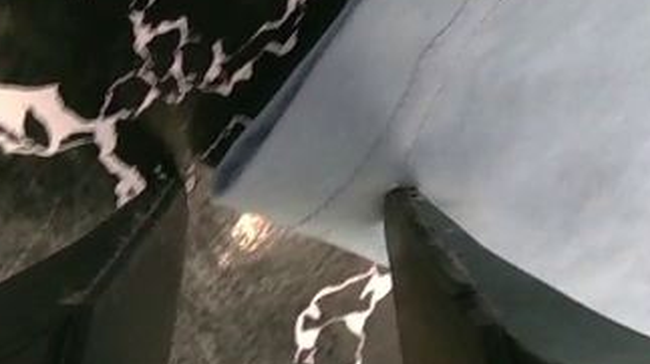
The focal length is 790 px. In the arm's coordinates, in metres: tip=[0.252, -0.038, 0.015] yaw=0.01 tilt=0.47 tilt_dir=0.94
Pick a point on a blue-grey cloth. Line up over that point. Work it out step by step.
Blue-grey cloth: at (640, 49)
Where the gripper would land: (276, 197)
Gap right in the image ~ 0.078 m
Gap up in the image ~ 0.022 m
Image right, in the arm's axes = (cos(yaw), sin(yaw)) = (cos(0.01), sin(0.01)) = (1.000, 0.010)
Image up, in the arm's axes = (-sin(yaw), cos(yaw)) = (-0.010, 1.000)
Move = gap right * image right + gap up * image up = 0.078 * (1.000, 0.010) + 0.022 * (-0.010, 1.000) = (0.078, 0.023) m
Target = tip + move = (0.252, -0.038) + (0.078, 0.023) = (0.330, -0.015) m
Distance to move = sqrt(0.078**2 + 0.023**2) = 0.081 m
Lined up before the move (within 0.02 m)? 0.081 >= 0.02, so no
